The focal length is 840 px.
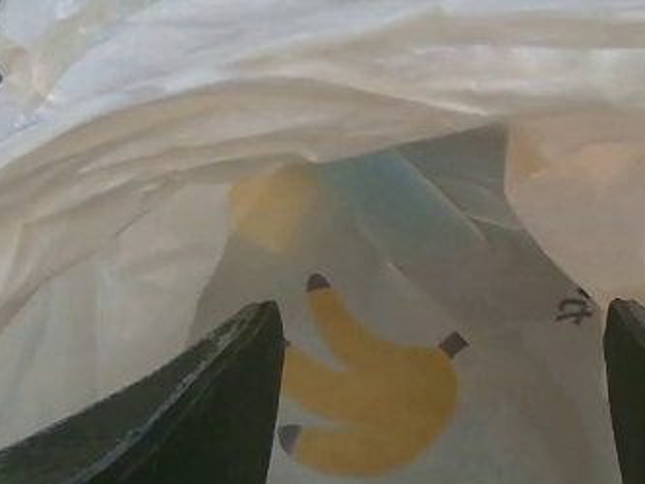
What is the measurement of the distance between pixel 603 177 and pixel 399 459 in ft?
0.33

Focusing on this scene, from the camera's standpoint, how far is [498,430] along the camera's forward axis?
0.744 feet

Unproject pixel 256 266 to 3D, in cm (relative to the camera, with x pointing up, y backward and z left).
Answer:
(-0.7, -26.3, 1.9)

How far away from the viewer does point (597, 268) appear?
0.581 feet

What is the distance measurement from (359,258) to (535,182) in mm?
81

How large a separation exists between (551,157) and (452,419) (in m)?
0.09

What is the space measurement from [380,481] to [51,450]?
15.7 centimetres

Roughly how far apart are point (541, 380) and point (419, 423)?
3.6cm

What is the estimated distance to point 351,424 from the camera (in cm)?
24.0

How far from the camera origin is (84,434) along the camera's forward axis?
0.313ft

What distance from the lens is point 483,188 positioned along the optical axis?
247 millimetres

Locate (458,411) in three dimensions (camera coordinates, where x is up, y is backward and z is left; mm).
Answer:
(-47, -232, -38)

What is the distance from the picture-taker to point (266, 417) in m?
0.14

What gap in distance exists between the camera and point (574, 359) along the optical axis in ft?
0.74

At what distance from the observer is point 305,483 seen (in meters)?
0.24

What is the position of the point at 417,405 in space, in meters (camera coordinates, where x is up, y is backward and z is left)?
(-0.046, -0.235, -0.027)

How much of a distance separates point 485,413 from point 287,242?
0.261 ft

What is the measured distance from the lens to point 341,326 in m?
0.25
